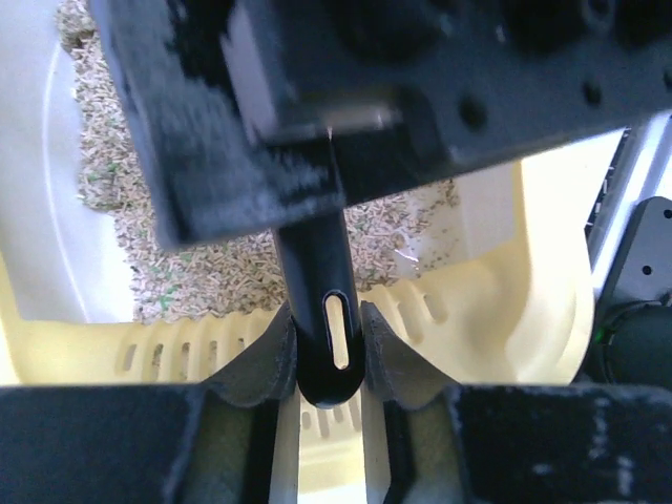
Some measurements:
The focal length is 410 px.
**Question:** How much more depth does the point at (x=485, y=375) have than the point at (x=358, y=321)? I need it in centimetres.
**Answer:** 5.3 cm

**Question:** The point at (x=90, y=330) or the point at (x=382, y=259): which one is nearer the camera?
**Answer:** the point at (x=90, y=330)

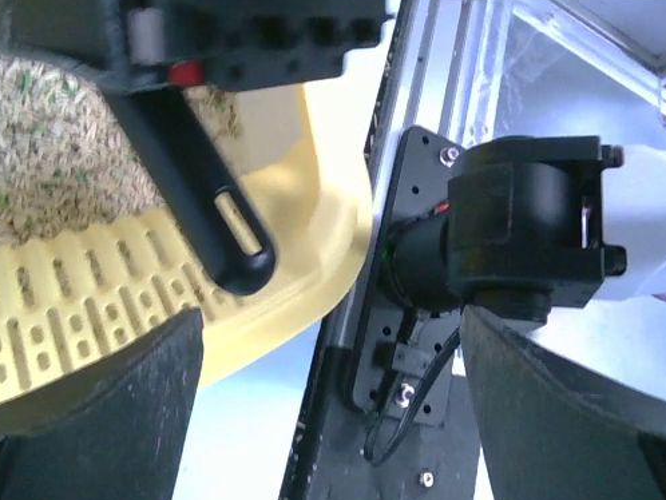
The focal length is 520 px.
**Question:** The point at (x=262, y=432) or the point at (x=189, y=8): which one is nearer the camera?
**Answer:** the point at (x=189, y=8)

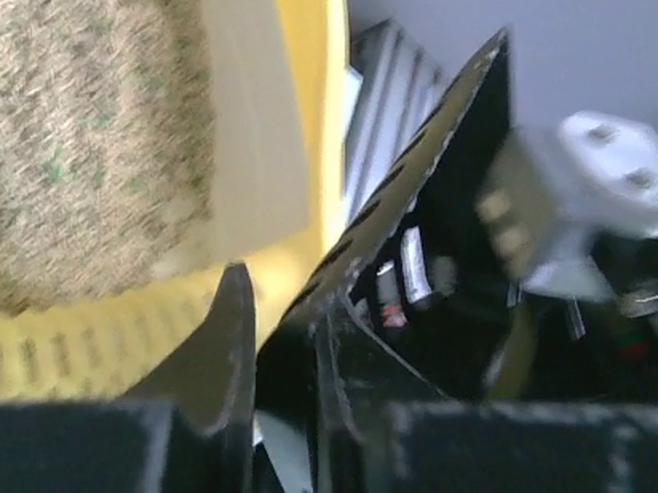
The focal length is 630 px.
**Question:** The point at (x=377, y=21) or the point at (x=654, y=249): which one is nearer the camera?
**Answer:** the point at (x=654, y=249)

